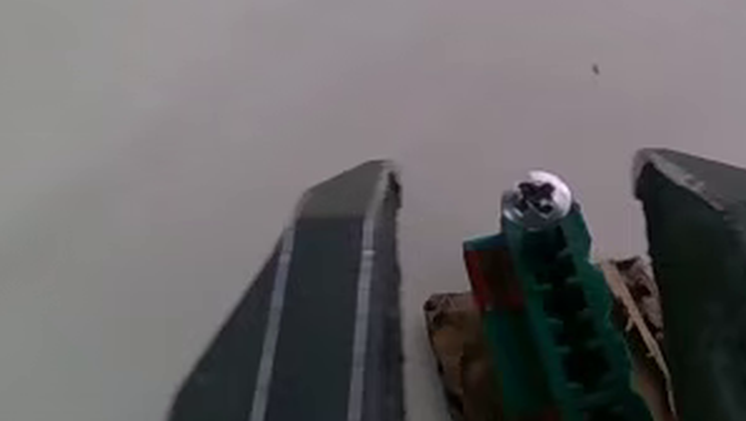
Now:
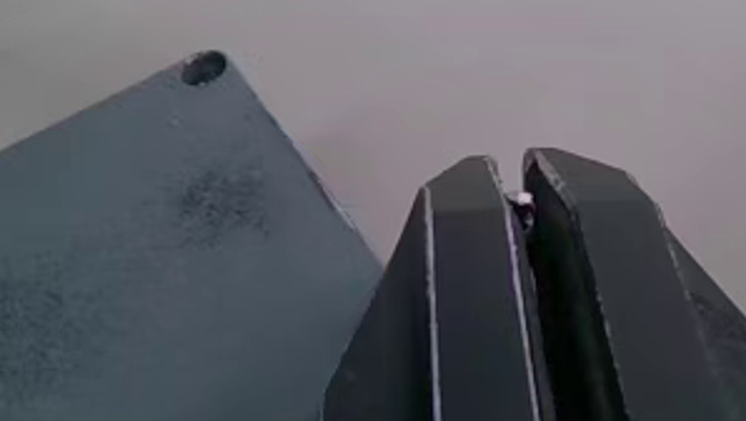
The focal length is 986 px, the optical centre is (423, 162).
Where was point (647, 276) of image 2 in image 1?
on the gripper
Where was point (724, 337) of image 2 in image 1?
on the gripper
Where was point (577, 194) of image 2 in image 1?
on the gripper
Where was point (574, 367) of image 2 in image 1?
on the gripper
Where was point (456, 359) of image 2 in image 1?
on the gripper
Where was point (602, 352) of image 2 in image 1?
on the gripper
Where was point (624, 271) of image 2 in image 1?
on the gripper
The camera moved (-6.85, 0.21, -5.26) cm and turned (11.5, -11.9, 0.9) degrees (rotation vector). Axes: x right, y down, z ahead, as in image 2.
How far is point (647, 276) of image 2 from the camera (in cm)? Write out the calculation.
In image 1: it moves with the camera, so can't triangulate
Estimated depth ≈ 7.1 cm
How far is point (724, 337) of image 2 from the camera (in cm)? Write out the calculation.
In image 1: it moves with the camera, so can't triangulate
Estimated depth ≈ 6.9 cm
